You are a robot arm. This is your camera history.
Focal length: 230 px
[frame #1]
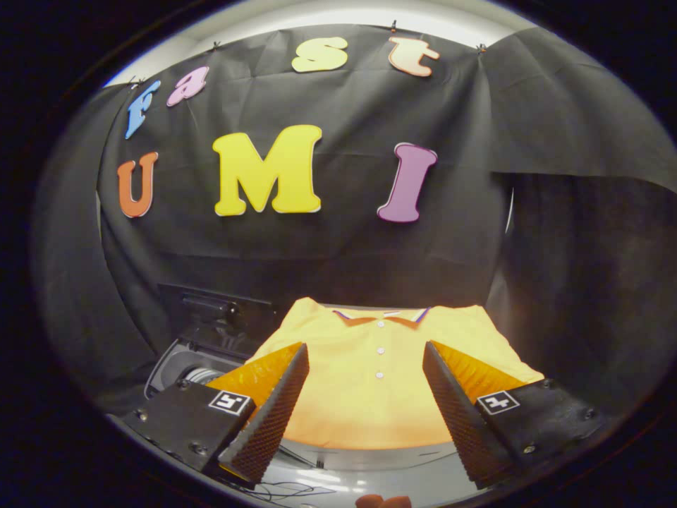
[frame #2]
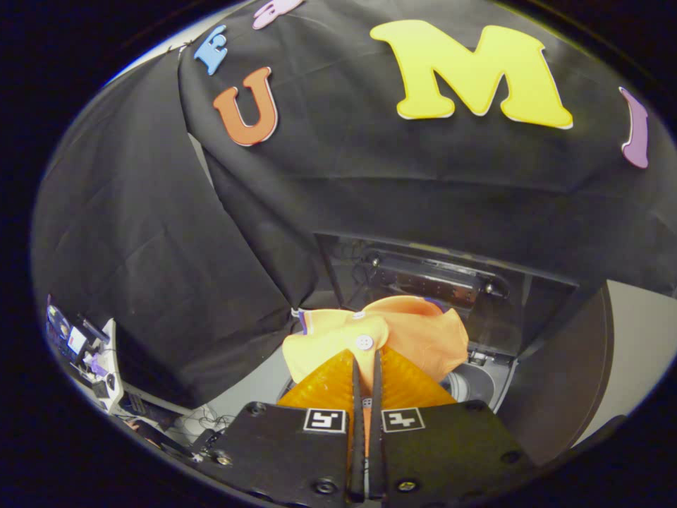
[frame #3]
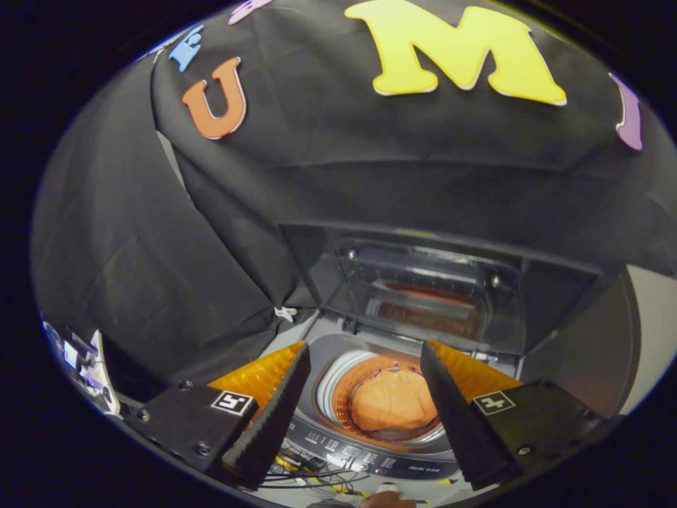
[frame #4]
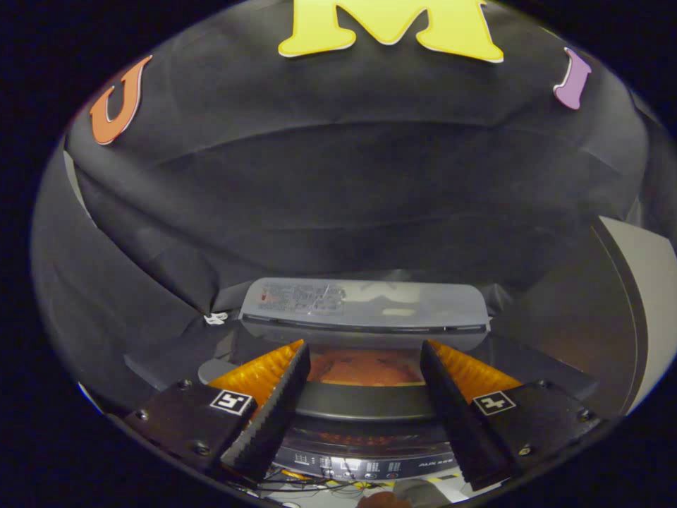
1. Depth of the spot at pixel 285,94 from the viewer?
~22.5 centimeters
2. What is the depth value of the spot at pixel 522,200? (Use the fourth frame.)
~30.1 centimeters
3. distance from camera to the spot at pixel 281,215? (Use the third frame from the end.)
~87.9 centimeters
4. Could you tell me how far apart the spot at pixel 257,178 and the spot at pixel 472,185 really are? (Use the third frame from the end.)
~70.8 centimeters
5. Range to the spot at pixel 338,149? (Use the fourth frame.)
~30.1 centimeters
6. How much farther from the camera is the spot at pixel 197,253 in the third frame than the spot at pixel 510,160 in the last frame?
53.1 centimeters
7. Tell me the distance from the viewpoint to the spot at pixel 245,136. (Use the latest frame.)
~28.5 centimeters
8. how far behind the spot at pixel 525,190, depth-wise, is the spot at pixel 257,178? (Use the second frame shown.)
~41.3 centimeters
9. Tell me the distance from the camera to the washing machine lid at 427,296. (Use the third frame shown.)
~21.1 centimeters
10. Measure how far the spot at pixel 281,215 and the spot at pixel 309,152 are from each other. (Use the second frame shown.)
~35.2 centimeters
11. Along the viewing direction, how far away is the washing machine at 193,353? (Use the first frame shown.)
~49.8 centimeters
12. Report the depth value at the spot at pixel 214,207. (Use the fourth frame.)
~37.8 centimeters
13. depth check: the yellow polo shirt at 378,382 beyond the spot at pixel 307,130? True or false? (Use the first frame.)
false
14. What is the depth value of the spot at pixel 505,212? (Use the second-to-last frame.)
~39.7 centimeters
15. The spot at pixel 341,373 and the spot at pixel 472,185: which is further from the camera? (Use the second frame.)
the spot at pixel 472,185
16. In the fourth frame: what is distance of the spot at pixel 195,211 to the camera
~38.0 centimeters
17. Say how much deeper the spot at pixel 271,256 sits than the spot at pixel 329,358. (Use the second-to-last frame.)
~62.5 centimeters
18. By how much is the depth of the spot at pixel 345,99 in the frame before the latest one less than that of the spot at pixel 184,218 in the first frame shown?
35.8 centimeters
